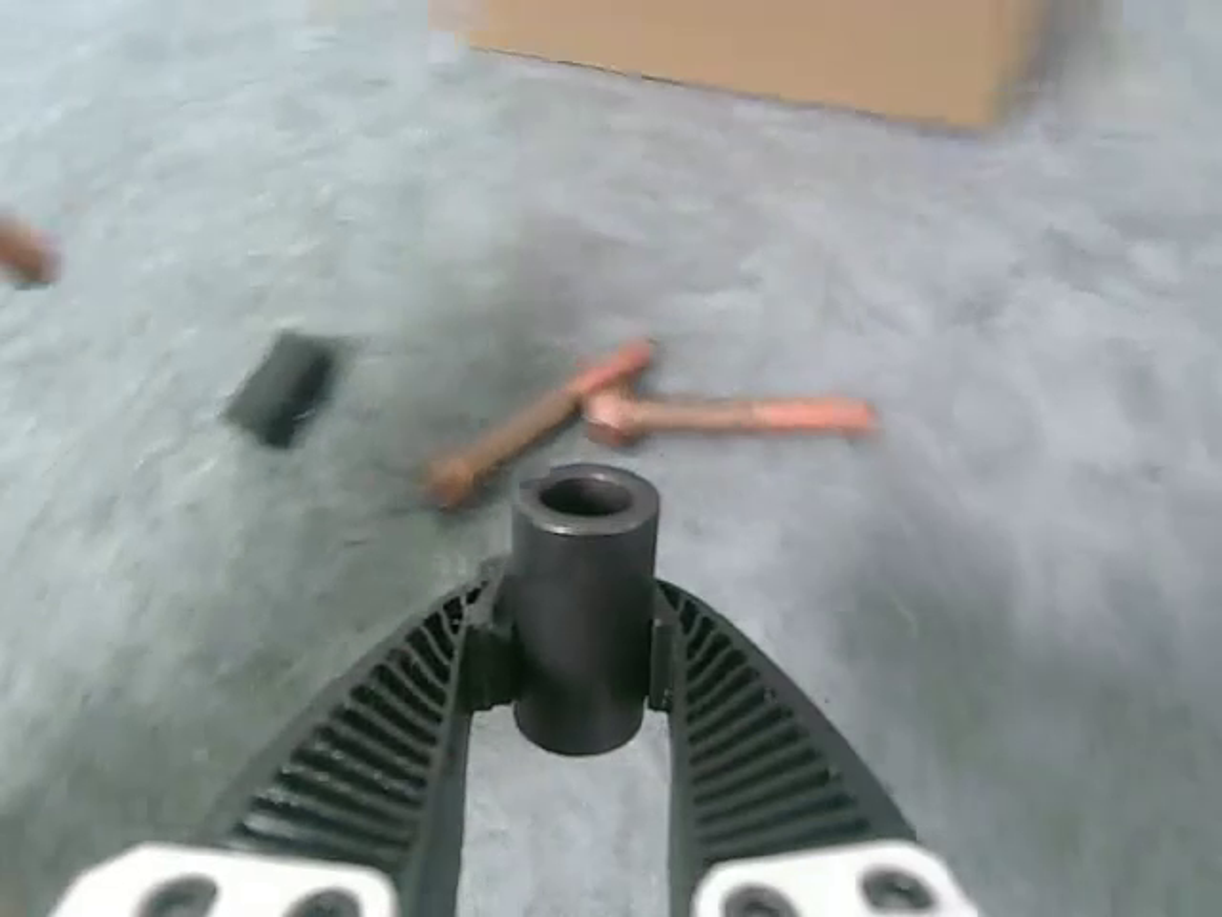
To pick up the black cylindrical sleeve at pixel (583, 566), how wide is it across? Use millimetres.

Somewhere near 20 millimetres.

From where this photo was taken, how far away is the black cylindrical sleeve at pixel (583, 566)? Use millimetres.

About 111 millimetres from the camera.

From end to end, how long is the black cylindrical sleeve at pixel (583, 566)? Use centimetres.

close to 4.1 centimetres

